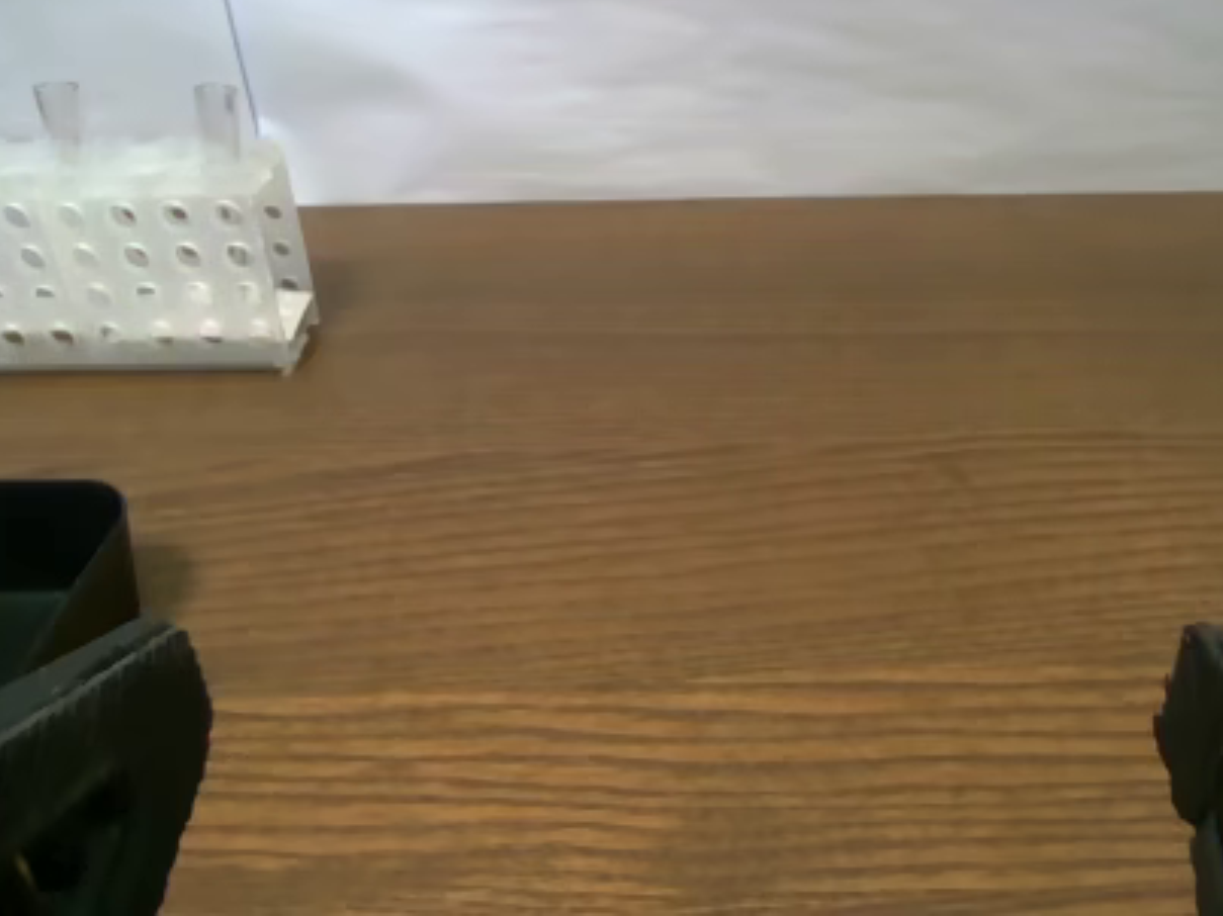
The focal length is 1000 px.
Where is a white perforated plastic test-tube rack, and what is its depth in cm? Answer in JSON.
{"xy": [101, 253], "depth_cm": 43.0}
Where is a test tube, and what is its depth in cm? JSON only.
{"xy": [216, 98], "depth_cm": 55.7}
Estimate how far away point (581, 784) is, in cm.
28.0
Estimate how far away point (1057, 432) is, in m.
0.424
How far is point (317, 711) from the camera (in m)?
0.299
